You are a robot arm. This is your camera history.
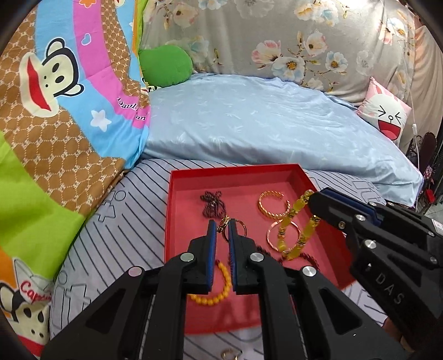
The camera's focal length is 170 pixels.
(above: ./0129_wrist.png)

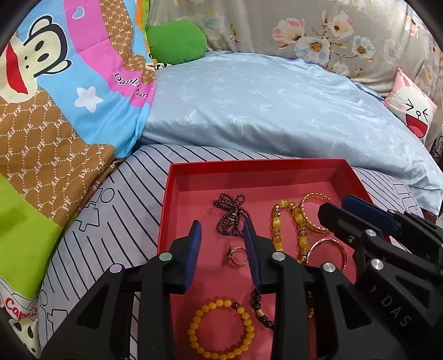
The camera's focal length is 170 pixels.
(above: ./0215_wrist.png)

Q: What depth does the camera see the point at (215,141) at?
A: 11.2 inches
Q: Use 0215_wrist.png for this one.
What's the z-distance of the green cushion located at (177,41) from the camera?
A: 23.0 inches
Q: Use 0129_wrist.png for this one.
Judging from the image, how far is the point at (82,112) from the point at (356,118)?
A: 46.2 inches
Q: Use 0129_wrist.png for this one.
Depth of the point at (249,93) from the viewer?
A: 27.2 inches
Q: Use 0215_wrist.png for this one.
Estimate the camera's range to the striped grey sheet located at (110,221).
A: 7.1 inches
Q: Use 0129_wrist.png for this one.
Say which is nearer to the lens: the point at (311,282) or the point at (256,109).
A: the point at (311,282)
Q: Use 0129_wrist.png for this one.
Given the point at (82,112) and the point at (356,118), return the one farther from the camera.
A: the point at (356,118)
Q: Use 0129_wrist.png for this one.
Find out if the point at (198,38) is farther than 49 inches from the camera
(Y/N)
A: N
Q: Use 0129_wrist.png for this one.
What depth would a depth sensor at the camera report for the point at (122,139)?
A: 13.3 inches
